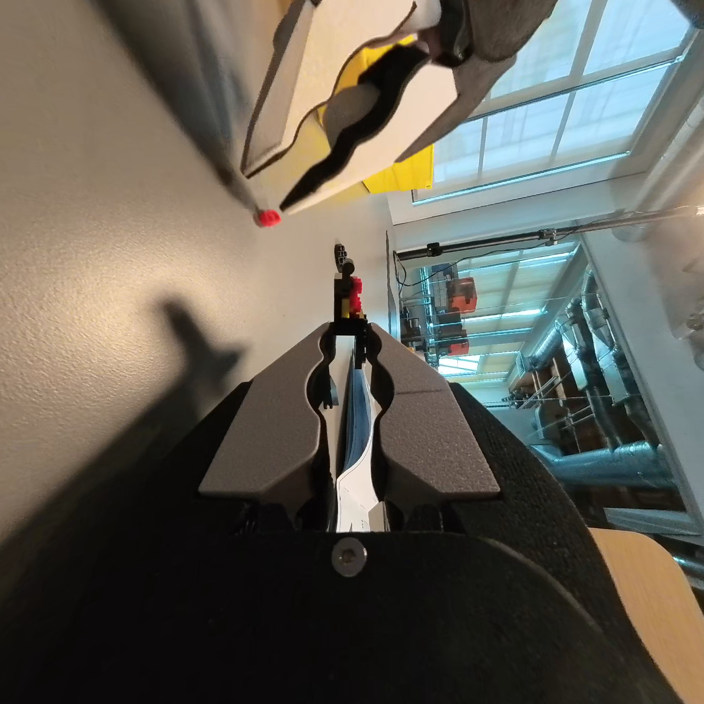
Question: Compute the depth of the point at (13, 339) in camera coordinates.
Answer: 6.1cm

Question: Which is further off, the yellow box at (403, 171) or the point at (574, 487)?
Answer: the point at (574, 487)

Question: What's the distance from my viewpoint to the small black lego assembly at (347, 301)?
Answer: 12.2cm

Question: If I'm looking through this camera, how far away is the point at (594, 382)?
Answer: 388.9cm

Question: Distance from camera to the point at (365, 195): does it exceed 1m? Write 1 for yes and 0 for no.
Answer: 0

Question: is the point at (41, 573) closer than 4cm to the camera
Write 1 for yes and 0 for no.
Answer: 0

